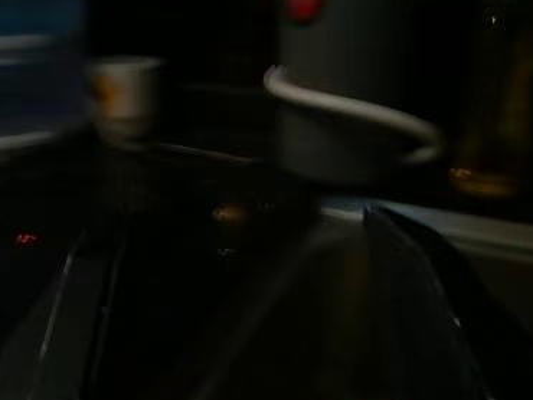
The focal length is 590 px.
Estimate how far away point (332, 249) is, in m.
0.466
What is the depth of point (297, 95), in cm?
48.5
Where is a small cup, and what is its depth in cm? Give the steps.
Location: (124, 81)
Edges: (94, 100), (157, 100)
Apparent size = 157 - 94 = 63 px
Physical size: about 6.9 cm
Depth = focal length * physical size / apparent size = 590 * 6.9 / 63 = 64.6 cm
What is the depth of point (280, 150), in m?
0.544
